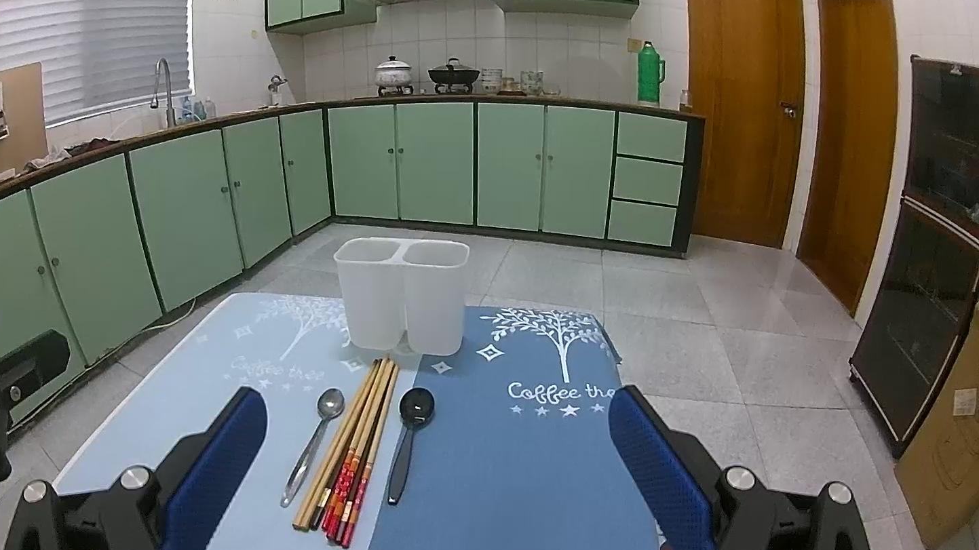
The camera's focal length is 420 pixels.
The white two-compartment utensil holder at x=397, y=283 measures 14.4 cm across.
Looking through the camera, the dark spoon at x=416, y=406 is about 40.3 cm away.
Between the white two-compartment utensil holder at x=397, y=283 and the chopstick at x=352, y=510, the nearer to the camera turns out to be the chopstick.
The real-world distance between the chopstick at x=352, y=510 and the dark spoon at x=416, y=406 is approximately 13.3 cm.
